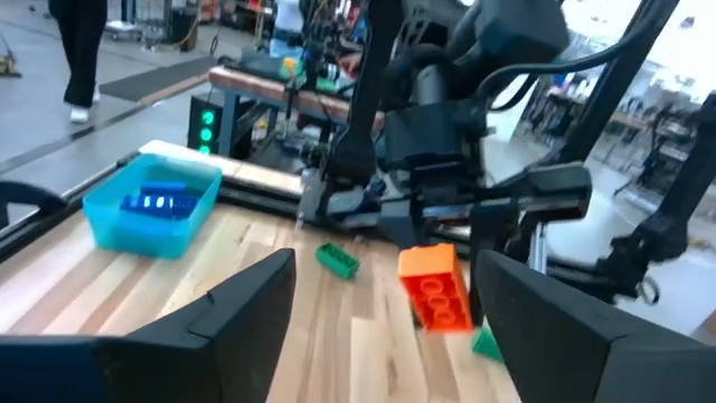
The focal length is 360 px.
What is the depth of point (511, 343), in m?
0.088
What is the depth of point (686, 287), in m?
2.894
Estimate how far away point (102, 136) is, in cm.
257.8
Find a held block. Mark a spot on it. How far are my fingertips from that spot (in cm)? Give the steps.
Where the fingertips would meet: pixel (394, 268), depth ~ 11.0 cm
Held block: pixel (440, 288), depth ~ 21.1 cm
Ahead = object depth - fingertip depth = 21.1 - 11.0 = 10.1 cm
Right of the fingertips ~ 3.6 cm
Down from the fingertips ~ 2.9 cm
Total distance = sqrt(ahead**2 + right**2 + down**2) = sqrt(10.1**2 + 3.6**2 + 2.9**2) = 11.1 cm
